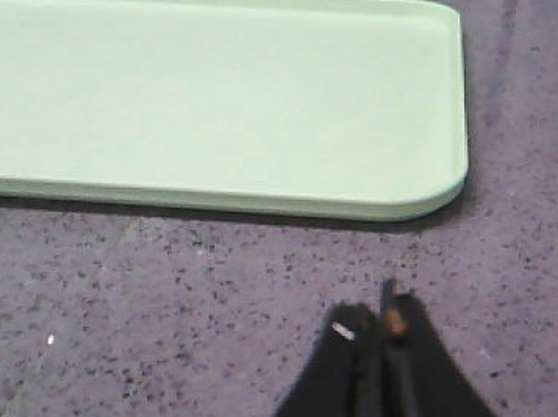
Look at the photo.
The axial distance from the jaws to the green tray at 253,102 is 27.9 centimeters.
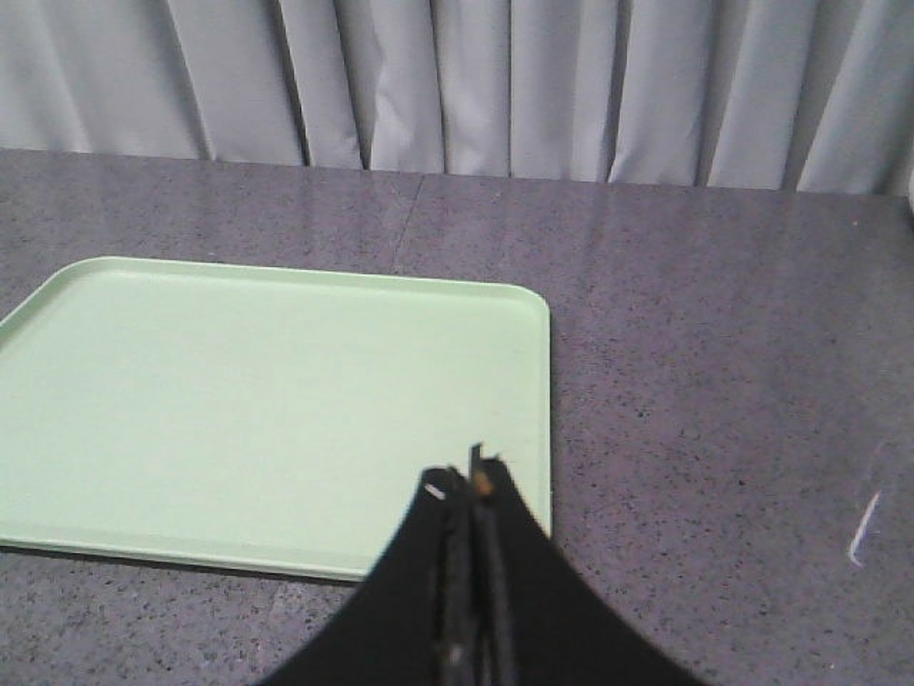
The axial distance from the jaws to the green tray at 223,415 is 28.1 centimeters.
